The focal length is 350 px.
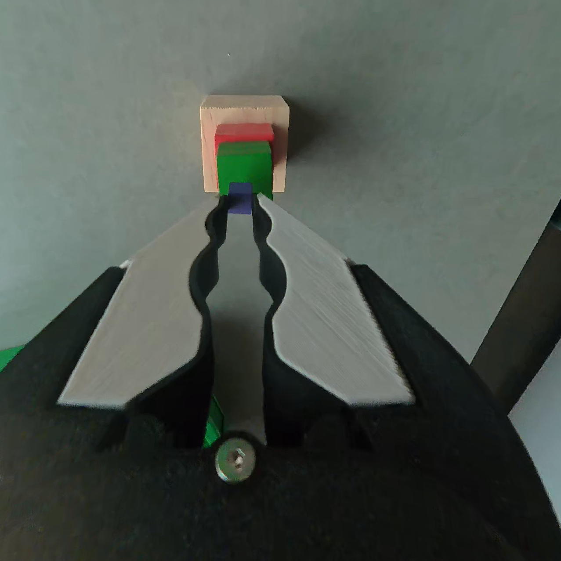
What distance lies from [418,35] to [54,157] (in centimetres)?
26.2

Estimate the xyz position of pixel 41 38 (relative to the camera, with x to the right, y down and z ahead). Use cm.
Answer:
(-15.0, -15.2, 19.0)

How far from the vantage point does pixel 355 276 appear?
9.6 cm

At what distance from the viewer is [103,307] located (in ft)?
0.266

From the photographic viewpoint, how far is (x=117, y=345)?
73 mm

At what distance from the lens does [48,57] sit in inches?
7.75

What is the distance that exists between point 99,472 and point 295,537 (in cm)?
2.8

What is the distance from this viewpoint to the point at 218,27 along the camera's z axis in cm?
20.0

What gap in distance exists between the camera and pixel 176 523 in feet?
0.161

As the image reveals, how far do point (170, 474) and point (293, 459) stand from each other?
18 mm

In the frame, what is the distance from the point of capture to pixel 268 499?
0.173 ft

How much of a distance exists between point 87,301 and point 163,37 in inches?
7.84

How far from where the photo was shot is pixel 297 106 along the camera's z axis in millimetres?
234

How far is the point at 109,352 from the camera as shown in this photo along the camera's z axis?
0.235 ft

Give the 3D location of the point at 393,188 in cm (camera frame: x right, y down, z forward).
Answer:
(8.6, -7.4, 27.9)

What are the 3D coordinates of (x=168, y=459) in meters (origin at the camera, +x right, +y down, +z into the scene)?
(-0.017, 0.026, 0.054)

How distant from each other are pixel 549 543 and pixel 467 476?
0.010 m
